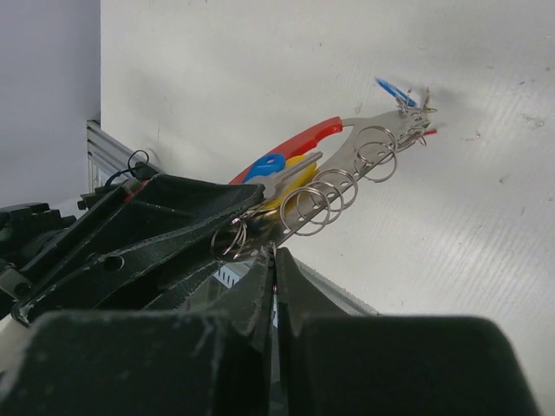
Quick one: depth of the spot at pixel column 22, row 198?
706 millimetres
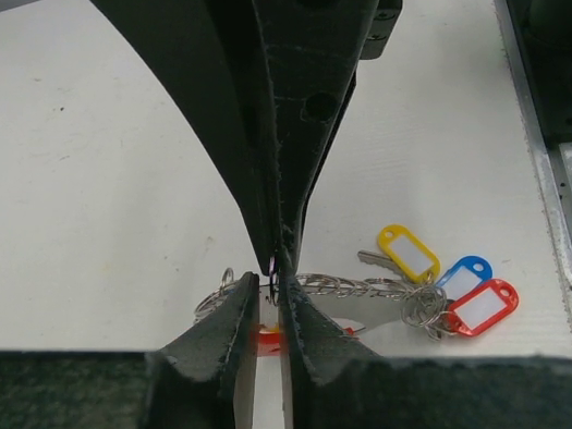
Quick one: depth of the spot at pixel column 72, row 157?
428 millimetres
